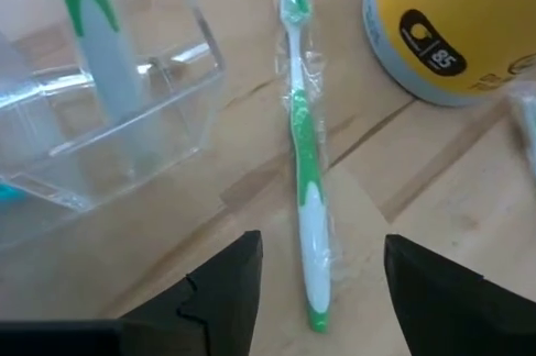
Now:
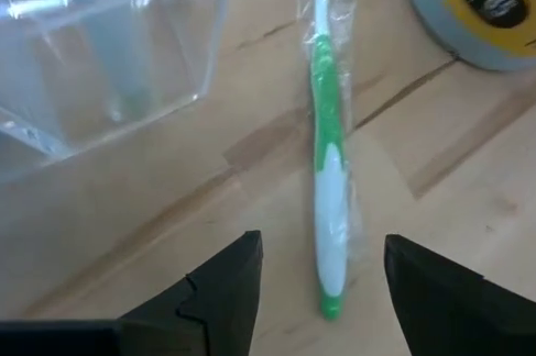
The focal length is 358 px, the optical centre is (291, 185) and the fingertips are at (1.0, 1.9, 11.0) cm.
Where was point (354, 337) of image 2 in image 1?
[341, 348]
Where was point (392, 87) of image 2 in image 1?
[361, 127]
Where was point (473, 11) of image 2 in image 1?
[423, 64]
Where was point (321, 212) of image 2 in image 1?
[306, 241]
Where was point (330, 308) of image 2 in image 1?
[318, 323]
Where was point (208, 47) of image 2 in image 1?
[207, 114]
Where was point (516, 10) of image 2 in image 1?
[456, 63]
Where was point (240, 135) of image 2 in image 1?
[234, 178]
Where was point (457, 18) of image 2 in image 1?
[411, 68]
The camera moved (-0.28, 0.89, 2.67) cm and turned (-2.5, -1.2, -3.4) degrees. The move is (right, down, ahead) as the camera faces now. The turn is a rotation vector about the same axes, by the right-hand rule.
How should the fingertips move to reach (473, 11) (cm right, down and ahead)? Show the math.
Same point in image 1: (423, 64)
Lens distortion: small
Corrected for the turn = (423, 64) rotated by (2.5, 1.2, 3.4) degrees = (441, 54)
Parallax in y = 54 − 11 = 43 px
Pixels from centre = 54 − 185 = -131 px
Depth = (focal length × move down − pixels from centre × move ahead) / parallax = (358 × 0.89 − (-131) × 2.67) / 43 = (318.62 − (-349.77)) / 43 = 668.39 / 43 = 15.5 cm
Right of the camera ≈ 8.0 cm
Down from the camera ≈ -7.7 cm
Offset = (right, down, depth) − fingertips = (8.0, -7.7, 15.5) − (1.0, 1.9, 11.0) = (7.0, -9.6, 4.5) cm
Between the fingers? no
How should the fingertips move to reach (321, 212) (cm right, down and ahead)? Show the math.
Same point in image 1: (306, 241)
Lens distortion: small
Corrected for the turn = (306, 241) rotated by (2.5, 1.2, 3.4) degrees = (311, 226)
Parallax in y = 226 − 212 = 14 px
Pixels from centre = 226 − 185 = 41 px
Depth = (focal length × move down − pixels from centre × move ahead) / parallax = (358 × 0.89 − 41 × 2.67) / 14 = (318.62 − 109.47) / 14 = 209.15 / 14 = 14.9 cm
Right of the camera = (x − centre x) × depth / focal length = (321 − 291) × 14.9 / 358 = 1.2 cm
Down from the camera = (y − centre y) × depth / focal length = (212 − 185) × 14.9 / 358 = 1.1 cm
Offset = (right, down, depth) − fingertips = (1.2, 1.1, 14.9) − (1.0, 1.9, 11.0) = (0.2, -0.8, 3.9) cm
Between the fingers? no
